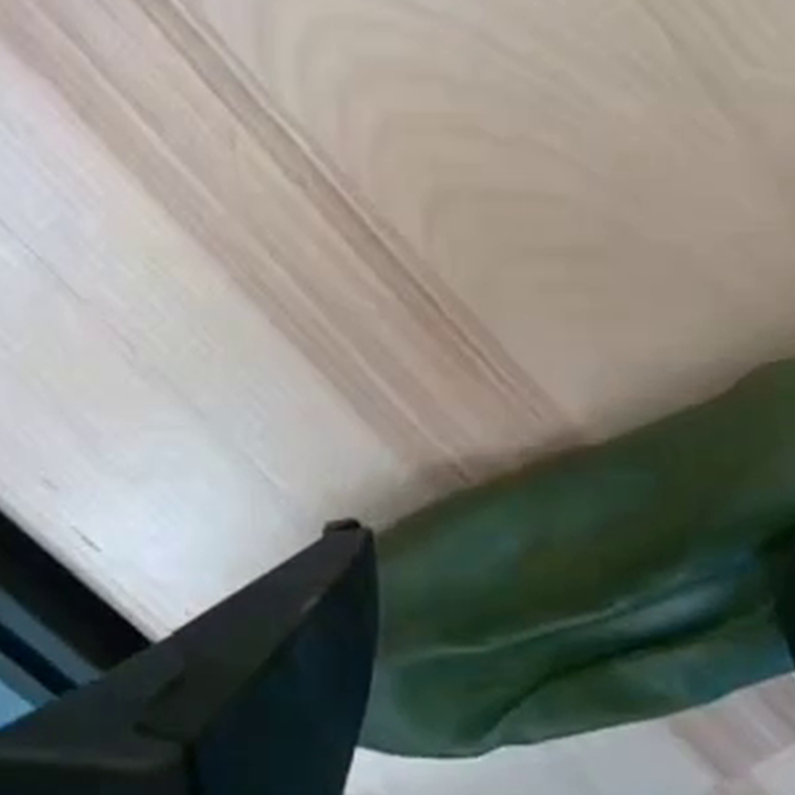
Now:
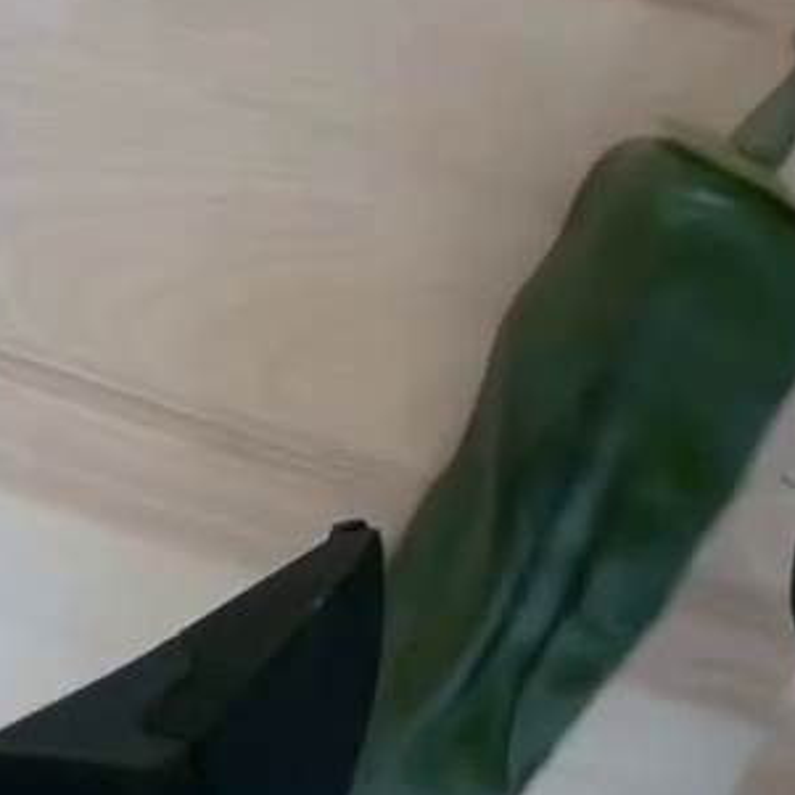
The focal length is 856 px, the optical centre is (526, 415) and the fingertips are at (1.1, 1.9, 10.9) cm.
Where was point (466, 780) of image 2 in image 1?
[451, 718]
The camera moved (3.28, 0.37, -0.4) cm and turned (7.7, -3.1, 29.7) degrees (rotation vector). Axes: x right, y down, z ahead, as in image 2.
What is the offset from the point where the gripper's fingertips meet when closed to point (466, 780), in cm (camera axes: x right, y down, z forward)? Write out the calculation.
Same point in image 1: (451, 718)
Lens distortion: small
Corrected for the turn = (451, 718) rotated by (-7.7, 3.1, -29.7) degrees = (692, 835)
Parallax in x = 692 - 466 = 226 px
Pixels from centre = 692 - 526 = 166 px
Depth = (focal length · move right - pixels from centre · move ahead) / parallax = (856 · 3.28 - 166 · (-0.4)) / 226 = (2807.68 - (-66.4)) / 226 = 2874.08 / 226 = 12.7 cm
Right of the camera = (x - centre x) · depth / focal length = (466 - 526) · 12.7 / 856 = -0.9 cm
Down from the camera = (y - centre y) · depth / focal length = (780 - 415) · 12.7 / 856 = 5.4 cm
From the fingertips = (right, down, depth) - fingertips = (-0.9, 5.4, 12.7) - (1.1, 1.9, 10.9) = (-2.0, 3.5, 1.8) cm
Would closing now pinch that exact spot? no
